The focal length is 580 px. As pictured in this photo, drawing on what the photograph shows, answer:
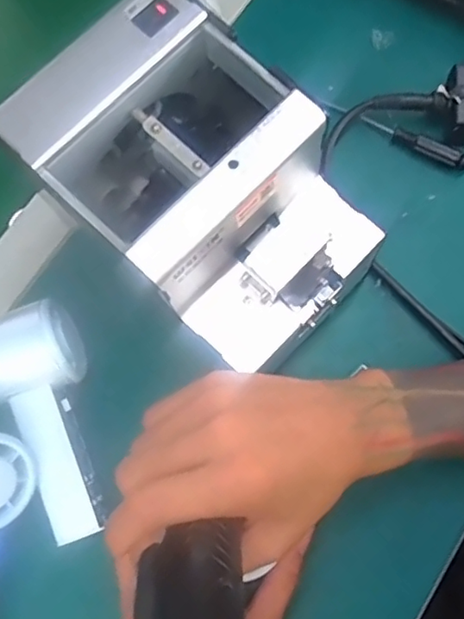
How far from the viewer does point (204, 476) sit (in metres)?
0.25

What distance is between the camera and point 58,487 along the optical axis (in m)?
0.37

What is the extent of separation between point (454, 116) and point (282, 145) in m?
0.20

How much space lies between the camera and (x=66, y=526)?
0.37 meters

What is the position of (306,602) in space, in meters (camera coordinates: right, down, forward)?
(0.050, 0.193, 0.370)

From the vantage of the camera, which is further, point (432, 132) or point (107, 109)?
point (432, 132)

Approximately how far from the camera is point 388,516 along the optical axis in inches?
14.85

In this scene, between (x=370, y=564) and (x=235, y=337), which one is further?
(x=370, y=564)

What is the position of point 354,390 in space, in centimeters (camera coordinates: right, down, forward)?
(6.7, 4.5, 30.5)

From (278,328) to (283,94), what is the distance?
127 millimetres

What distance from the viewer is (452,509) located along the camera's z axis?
36.7cm

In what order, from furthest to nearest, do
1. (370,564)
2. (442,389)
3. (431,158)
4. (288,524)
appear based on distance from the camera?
(431,158)
(370,564)
(442,389)
(288,524)

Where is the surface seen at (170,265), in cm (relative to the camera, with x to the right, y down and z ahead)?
(-2.8, -2.0, 28.3)

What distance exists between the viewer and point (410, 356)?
1.291 ft

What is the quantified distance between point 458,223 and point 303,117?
19.6 centimetres

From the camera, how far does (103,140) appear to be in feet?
1.08

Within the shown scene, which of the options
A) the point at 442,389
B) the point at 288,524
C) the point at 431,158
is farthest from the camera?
the point at 431,158

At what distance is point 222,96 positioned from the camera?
13.90 inches

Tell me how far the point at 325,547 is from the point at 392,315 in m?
0.17

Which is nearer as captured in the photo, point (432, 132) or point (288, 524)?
point (288, 524)

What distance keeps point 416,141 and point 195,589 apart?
34.9 cm

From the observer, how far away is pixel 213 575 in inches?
8.93

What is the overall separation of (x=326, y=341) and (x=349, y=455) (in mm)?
133
